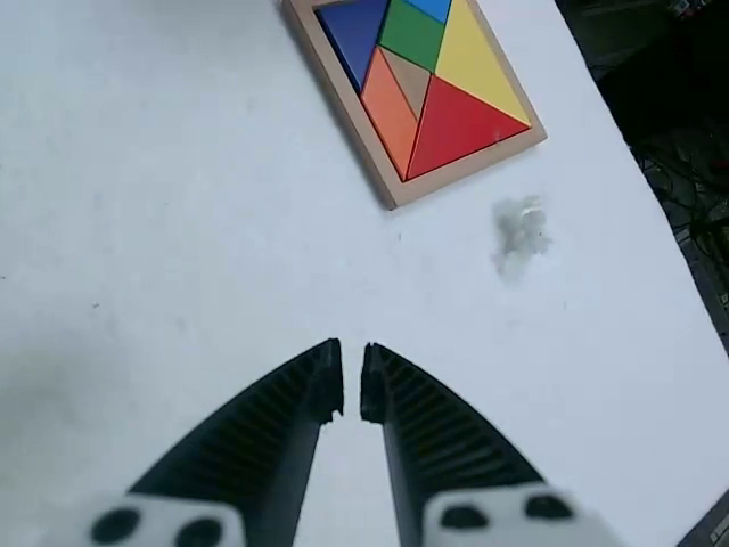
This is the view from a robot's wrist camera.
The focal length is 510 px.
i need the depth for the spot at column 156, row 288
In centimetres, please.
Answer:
21.8
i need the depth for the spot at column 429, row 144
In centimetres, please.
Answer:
28.8
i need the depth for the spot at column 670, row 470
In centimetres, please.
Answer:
32.1
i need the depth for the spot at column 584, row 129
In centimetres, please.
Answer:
36.1
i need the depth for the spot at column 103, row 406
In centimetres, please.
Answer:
19.9
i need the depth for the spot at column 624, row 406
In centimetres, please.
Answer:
31.7
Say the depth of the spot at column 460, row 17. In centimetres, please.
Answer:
31.9
